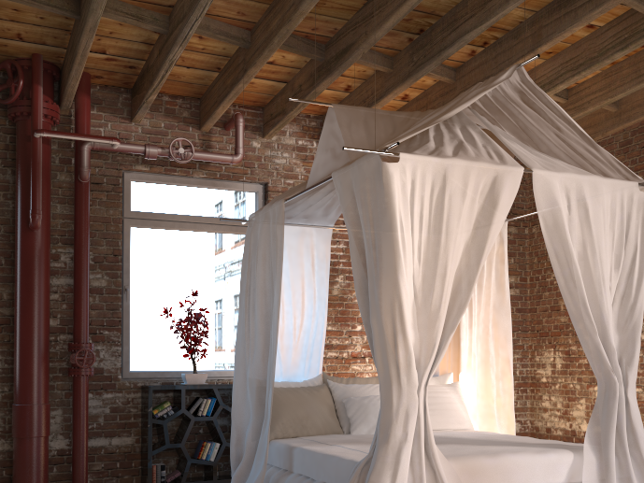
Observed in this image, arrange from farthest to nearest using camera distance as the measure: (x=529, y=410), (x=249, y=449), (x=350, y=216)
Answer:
(x=529, y=410) > (x=249, y=449) > (x=350, y=216)

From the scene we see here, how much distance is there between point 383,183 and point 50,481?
4164 mm

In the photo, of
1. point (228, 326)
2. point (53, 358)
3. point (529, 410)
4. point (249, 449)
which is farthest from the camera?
point (529, 410)

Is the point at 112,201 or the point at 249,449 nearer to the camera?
the point at 249,449

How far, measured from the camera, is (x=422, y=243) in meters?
4.31

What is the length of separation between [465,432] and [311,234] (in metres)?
1.92

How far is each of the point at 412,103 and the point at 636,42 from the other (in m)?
2.27

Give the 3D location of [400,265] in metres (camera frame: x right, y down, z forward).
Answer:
(0.39, 0.12, 4.14)

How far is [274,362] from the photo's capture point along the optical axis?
17.8ft

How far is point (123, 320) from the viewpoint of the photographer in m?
7.16

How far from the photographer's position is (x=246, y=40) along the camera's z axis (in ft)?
20.5

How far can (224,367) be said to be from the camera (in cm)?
746

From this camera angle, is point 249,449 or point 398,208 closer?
point 398,208

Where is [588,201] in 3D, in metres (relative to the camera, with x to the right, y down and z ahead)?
(1.53, -0.23, 4.70)

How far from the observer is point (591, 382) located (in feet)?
25.3

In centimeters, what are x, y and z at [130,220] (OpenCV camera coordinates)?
(-164, -17, 731)

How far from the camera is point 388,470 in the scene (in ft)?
13.1

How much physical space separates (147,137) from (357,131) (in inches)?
112

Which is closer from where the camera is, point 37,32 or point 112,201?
point 37,32

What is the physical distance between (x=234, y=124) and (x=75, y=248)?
5.73ft

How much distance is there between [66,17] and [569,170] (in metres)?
3.64

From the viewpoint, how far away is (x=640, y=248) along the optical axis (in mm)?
4816

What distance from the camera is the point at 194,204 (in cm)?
757
